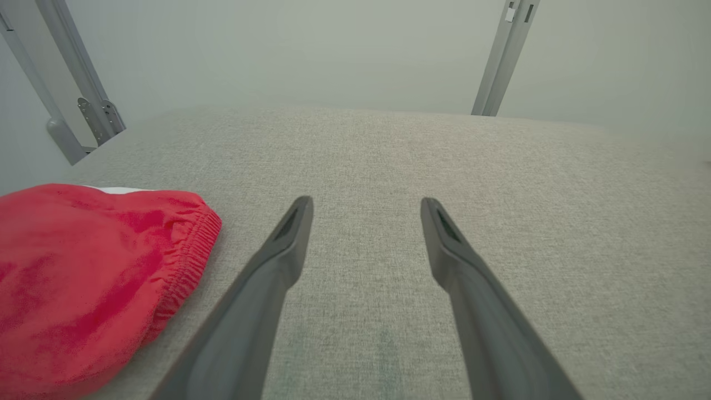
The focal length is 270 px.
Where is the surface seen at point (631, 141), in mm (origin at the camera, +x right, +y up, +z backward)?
(389, 70, -365)

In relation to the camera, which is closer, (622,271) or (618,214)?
(622,271)

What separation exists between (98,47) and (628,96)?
1.337 m

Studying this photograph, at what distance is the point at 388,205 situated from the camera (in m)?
0.231

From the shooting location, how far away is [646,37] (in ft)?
1.902

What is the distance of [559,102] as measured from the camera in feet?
2.266

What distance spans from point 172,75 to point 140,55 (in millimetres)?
81

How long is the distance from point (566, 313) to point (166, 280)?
0.234 m

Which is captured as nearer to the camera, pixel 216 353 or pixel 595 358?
pixel 216 353

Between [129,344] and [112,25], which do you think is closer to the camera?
[129,344]

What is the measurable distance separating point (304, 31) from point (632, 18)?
734 millimetres

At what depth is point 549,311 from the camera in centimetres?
16.6

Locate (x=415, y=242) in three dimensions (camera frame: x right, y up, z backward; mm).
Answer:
(44, -38, -201)

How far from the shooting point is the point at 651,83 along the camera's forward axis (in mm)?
641

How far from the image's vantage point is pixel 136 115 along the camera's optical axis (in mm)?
734

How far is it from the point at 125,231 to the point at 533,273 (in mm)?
280

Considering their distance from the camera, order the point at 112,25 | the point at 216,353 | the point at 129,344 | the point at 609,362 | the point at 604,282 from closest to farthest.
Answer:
the point at 216,353
the point at 129,344
the point at 609,362
the point at 604,282
the point at 112,25

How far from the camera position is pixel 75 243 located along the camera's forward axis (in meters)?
0.150

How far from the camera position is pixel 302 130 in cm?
33.3

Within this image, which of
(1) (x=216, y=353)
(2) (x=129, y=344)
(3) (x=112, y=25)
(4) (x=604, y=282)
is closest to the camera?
(1) (x=216, y=353)

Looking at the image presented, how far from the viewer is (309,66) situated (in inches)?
25.53

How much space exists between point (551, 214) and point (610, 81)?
69.4 centimetres

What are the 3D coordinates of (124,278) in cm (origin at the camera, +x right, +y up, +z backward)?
(-12.7, -4.8, -14.4)
